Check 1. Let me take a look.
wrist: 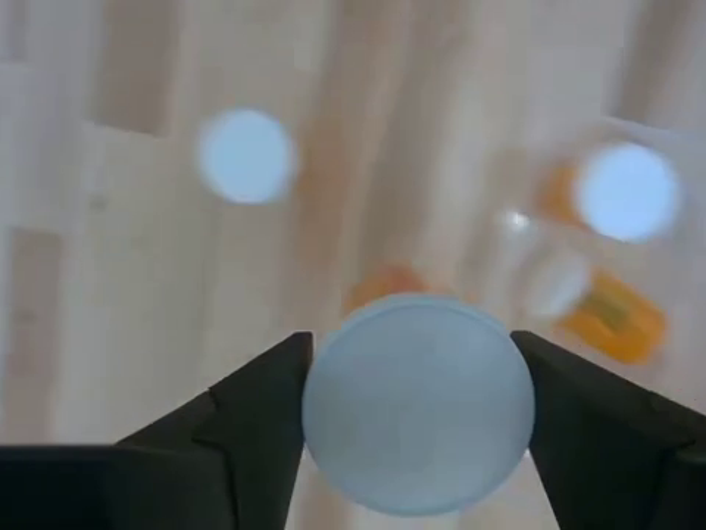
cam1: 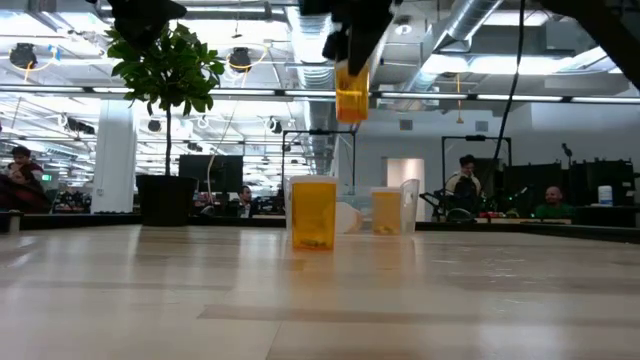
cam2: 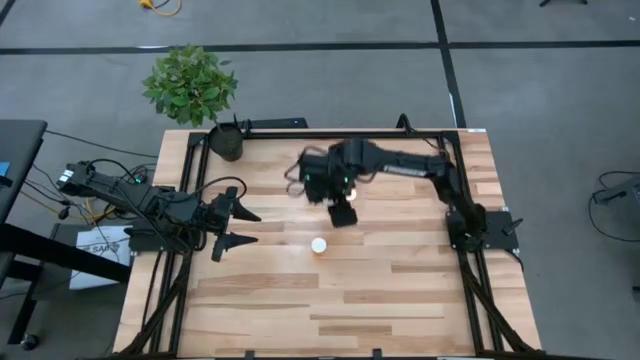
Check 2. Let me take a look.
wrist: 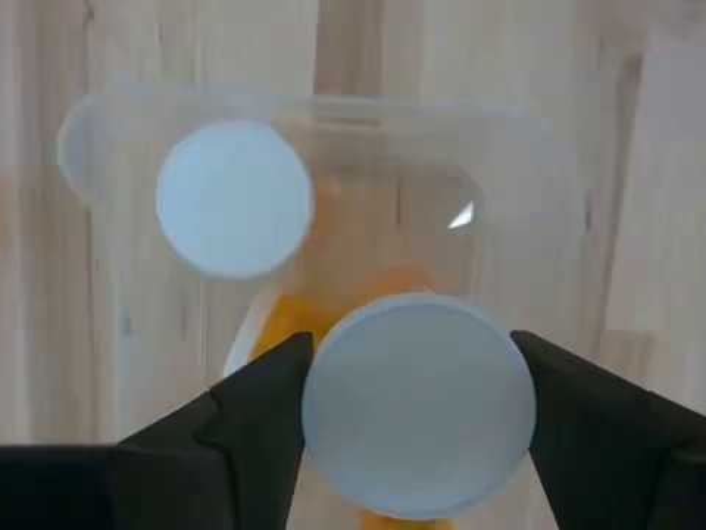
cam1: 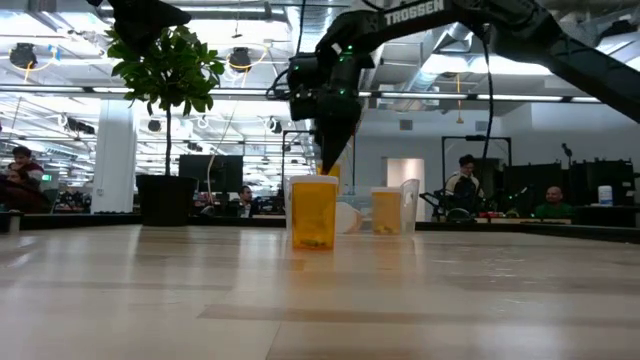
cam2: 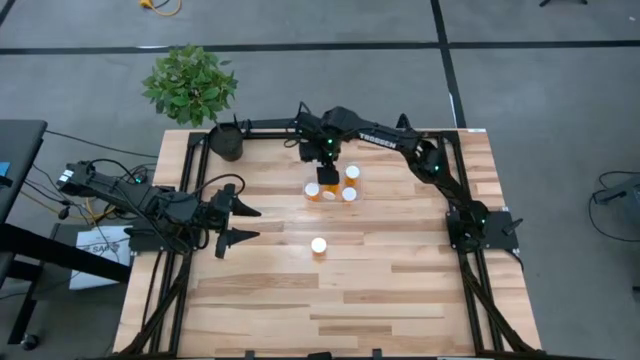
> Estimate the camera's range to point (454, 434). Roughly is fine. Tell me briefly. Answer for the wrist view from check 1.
About 9 centimetres.
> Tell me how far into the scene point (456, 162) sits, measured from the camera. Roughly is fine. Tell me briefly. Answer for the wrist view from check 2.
20 centimetres.
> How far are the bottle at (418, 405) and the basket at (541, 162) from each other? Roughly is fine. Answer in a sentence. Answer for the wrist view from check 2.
My estimate is 14 centimetres.
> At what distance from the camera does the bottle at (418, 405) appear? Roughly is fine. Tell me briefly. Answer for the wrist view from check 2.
Close to 9 centimetres.
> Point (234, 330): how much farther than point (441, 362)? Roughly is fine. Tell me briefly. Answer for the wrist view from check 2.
Approximately 13 centimetres.
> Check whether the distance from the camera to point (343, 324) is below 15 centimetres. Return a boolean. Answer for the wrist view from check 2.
true
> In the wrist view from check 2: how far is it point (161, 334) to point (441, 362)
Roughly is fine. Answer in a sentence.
The distance is about 17 centimetres.
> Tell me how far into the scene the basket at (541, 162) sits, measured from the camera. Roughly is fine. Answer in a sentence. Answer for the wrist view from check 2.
That's 20 centimetres.
